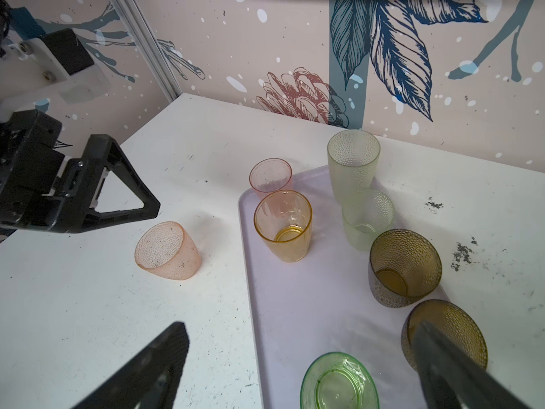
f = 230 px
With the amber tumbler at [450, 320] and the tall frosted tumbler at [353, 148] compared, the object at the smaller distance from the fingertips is the amber tumbler.
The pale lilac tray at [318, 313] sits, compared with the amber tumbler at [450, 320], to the left in the photo.
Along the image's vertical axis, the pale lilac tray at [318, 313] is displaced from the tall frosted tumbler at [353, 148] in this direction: down.
